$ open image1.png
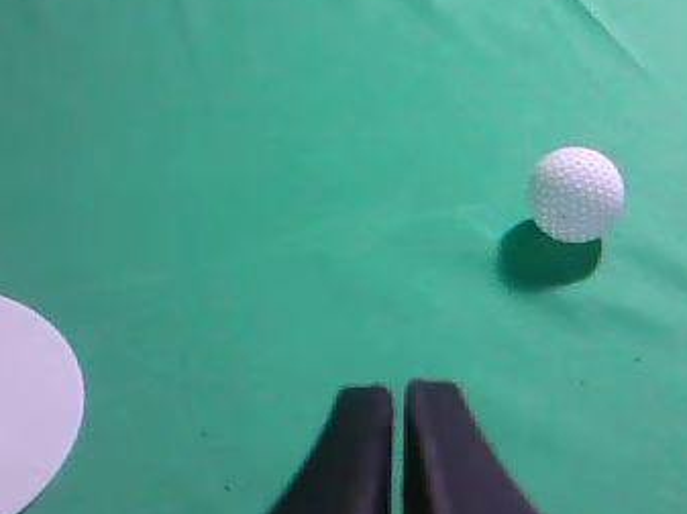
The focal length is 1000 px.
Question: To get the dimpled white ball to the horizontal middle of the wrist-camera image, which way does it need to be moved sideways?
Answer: Left

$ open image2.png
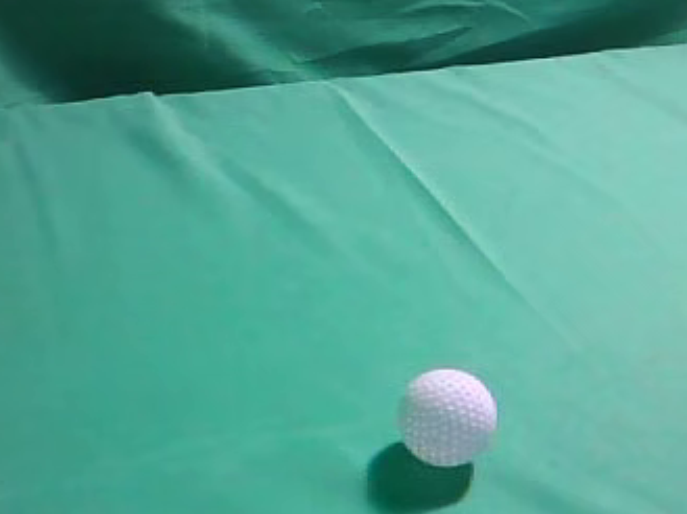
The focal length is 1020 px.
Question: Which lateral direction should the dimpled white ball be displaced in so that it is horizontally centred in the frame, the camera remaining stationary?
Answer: Left

